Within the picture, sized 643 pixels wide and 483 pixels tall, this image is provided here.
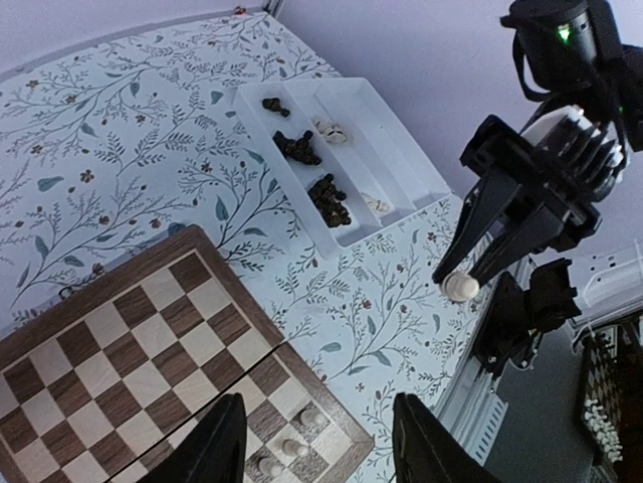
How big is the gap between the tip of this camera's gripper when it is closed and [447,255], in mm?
137

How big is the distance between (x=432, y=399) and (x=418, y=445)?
361mm

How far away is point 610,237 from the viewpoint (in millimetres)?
493

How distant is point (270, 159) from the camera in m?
0.417

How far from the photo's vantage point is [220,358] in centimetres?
27.6

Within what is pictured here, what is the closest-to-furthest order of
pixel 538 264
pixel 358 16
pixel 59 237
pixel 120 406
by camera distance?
pixel 120 406 → pixel 59 237 → pixel 358 16 → pixel 538 264

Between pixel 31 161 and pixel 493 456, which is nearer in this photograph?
pixel 31 161

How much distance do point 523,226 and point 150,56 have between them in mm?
524

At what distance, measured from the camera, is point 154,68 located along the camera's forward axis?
420 millimetres

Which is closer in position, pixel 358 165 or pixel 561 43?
pixel 561 43

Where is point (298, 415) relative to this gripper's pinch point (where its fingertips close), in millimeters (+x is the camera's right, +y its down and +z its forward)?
(-18, 110, 188)

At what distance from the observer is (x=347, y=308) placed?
15.18 inches

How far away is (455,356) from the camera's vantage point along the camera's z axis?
0.425 meters

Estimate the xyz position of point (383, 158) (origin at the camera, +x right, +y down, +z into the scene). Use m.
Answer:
(0.104, -0.126, 0.538)

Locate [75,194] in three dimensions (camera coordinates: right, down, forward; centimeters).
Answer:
(-25.7, -4.4, 29.8)

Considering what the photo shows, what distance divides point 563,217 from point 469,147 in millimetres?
77

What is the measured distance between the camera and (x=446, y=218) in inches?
21.62

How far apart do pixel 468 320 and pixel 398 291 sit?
0.136 metres

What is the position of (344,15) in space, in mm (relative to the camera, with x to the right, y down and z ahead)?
(52, -448, 597)

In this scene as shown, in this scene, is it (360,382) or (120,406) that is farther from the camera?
(360,382)

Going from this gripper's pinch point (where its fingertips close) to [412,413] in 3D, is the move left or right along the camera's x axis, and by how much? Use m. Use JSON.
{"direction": "right", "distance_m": 0.024}

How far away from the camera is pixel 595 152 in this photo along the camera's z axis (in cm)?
10.3

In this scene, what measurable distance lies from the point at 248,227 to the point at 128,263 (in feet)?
0.465

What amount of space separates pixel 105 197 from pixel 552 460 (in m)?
0.775

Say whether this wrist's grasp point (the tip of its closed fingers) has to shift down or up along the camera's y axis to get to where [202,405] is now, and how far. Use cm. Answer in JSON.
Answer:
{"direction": "down", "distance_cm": 8.8}

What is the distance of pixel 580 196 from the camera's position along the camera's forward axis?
0.126m

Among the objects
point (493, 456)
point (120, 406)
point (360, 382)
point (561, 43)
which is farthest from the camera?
point (493, 456)
